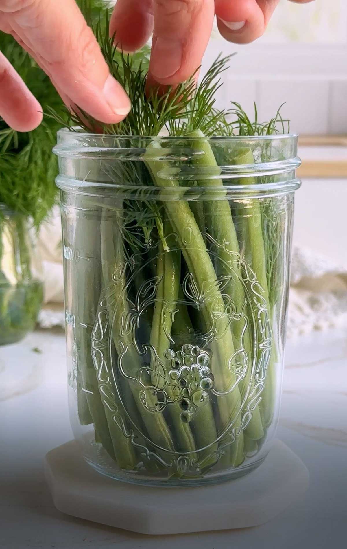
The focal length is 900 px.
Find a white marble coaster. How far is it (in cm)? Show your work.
Position in the image: (176, 501)
Endpoints: (53, 495), (301, 495)
Size in pixels = 301 - 53 = 248 px
Physical size ≈ 9.1 cm
Depth = focal length · physical size / size in pixels = 900 · 9.1 / 248 = 33.0 cm
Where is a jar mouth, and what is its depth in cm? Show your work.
Position in the image: (180, 165)
Endpoints: (60, 163), (296, 167)
Size in pixels = √((296 - 60)² + (167 - 163)²) = 236 px
Physical size ≈ 8.4 cm
Depth = focal length · physical size / size in pixels = 900 · 8.4 / 236 = 32.0 cm
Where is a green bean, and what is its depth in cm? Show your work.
Position in the image: (205, 293)
Endpoints: (157, 143), (238, 451)
Size in pixels = √((238 - 157)² + (451 - 143)²) = 318 px
Physical size ≈ 11.2 cm
Depth = focal length · physical size / size in pixels = 900 · 11.2 / 318 = 31.7 cm
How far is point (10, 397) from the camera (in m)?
0.437
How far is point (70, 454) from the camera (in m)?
0.361
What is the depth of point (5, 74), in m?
0.397
